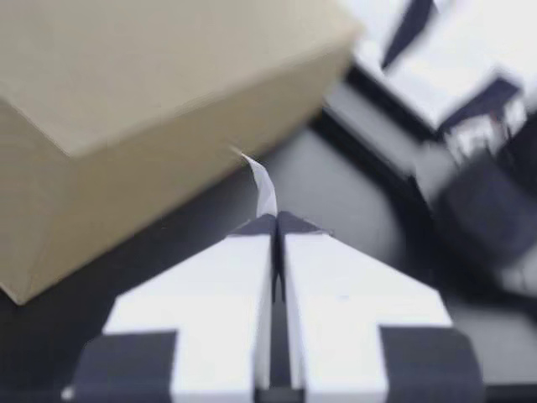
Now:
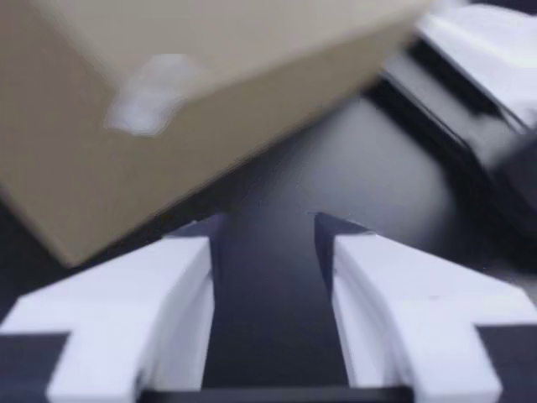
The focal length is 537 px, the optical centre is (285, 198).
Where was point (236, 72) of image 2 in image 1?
[156, 119]
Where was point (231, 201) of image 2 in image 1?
[173, 237]
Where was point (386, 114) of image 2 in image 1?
[328, 146]
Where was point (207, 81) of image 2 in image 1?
[127, 129]
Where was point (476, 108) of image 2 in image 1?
[418, 135]
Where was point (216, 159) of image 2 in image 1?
[153, 198]
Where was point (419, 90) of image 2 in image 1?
[362, 121]
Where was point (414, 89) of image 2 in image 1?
[357, 120]
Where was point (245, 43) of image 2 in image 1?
[166, 92]
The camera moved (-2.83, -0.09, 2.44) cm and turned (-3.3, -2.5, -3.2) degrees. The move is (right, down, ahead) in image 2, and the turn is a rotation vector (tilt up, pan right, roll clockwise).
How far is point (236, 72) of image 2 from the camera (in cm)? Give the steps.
In image 1: (156, 119)
Lens distortion: small
With the camera's turn undone = (156, 119) rotated by (3.3, 2.5, 3.2) degrees = (185, 82)
Disparity in x = 185 - 236 = -51 px
Pixels from centre = 185 - 285 = -100 px
Depth = (focal length * move right - pixels from centre * move ahead) / disparity = (537 * (-2.83) - (-100) * 2.44) / (-51) = (-1519.71 - (-244)) / (-51) = -1275.71 / (-51) = 25.0 cm
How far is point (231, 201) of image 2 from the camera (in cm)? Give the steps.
In image 1: (173, 237)
Lens distortion: small
With the camera's turn undone = (173, 237) rotated by (3.3, 2.5, 3.2) degrees = (196, 200)
Disparity in x = 196 - 231 = -35 px
Pixels from centre = 196 - 285 = -89 px
Depth = (focal length * move right - pixels from centre * move ahead) / disparity = (537 * (-2.83) - (-89) * 2.44) / (-35) = (-1519.71 - (-217.16)) / (-35) = -1302.55 / (-35) = 37.2 cm
